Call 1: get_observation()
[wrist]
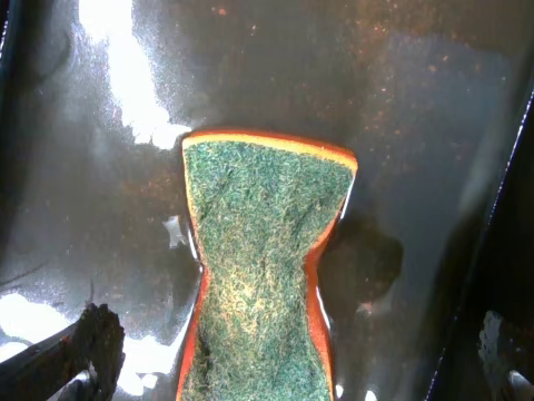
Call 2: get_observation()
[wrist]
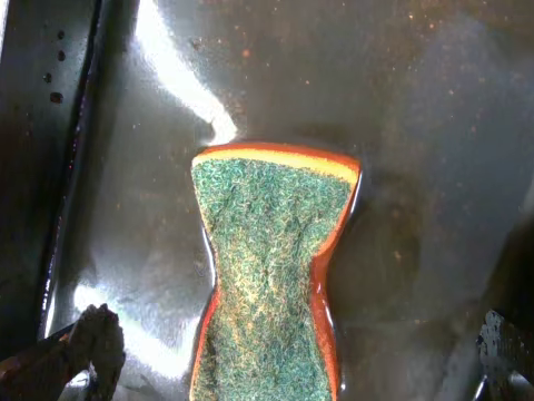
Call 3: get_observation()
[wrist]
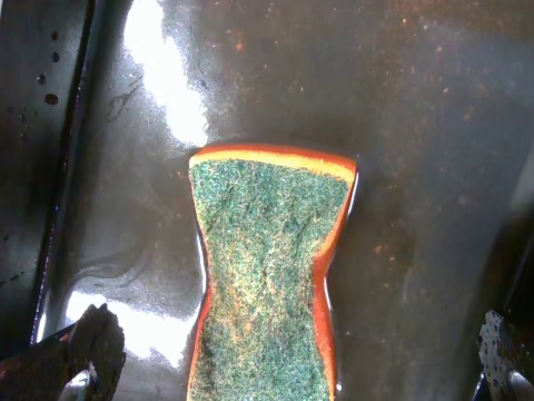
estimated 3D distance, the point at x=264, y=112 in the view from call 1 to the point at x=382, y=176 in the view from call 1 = 5.0cm
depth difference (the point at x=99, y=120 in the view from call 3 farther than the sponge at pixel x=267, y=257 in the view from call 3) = 2.4cm
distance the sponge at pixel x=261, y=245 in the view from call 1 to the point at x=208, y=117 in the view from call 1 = 5.1cm
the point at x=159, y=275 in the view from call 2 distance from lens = 15.1cm
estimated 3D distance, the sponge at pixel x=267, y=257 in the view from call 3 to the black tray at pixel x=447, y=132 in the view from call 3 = 8.0cm
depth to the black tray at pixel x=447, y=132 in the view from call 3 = 12.8cm
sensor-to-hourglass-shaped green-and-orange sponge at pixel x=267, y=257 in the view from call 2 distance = 11.5cm
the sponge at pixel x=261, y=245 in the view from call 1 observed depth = 11.7cm
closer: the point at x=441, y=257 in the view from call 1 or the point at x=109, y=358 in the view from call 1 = the point at x=109, y=358 in the view from call 1
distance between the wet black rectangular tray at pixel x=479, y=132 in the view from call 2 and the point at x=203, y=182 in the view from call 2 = 10.0cm
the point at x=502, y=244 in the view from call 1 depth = 12.0cm
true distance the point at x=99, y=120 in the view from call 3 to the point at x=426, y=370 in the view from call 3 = 16.4cm
